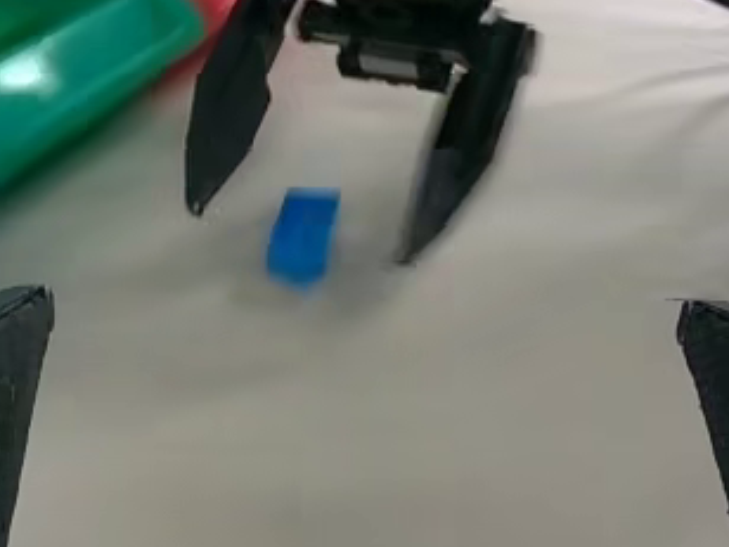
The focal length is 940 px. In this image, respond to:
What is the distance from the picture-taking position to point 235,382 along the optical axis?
0.211 m

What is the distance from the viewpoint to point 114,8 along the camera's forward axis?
275 millimetres

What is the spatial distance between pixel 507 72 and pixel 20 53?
0.432ft

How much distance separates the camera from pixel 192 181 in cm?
26.1

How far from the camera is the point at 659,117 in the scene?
33.4 cm

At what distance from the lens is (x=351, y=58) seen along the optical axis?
0.929ft

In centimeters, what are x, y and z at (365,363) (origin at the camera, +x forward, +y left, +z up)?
(21.9, 0.0, -2.1)

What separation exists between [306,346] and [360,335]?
14mm

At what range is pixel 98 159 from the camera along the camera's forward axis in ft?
0.942

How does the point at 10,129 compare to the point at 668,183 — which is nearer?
the point at 10,129

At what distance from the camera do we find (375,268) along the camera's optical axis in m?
0.247

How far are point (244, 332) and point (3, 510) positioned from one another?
142 millimetres

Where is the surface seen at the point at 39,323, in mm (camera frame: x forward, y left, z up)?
(96, 34, -5)

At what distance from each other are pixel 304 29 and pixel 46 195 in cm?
9.2

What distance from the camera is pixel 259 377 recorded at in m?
0.213

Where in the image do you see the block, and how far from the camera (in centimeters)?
[304,233], 24.0 centimeters
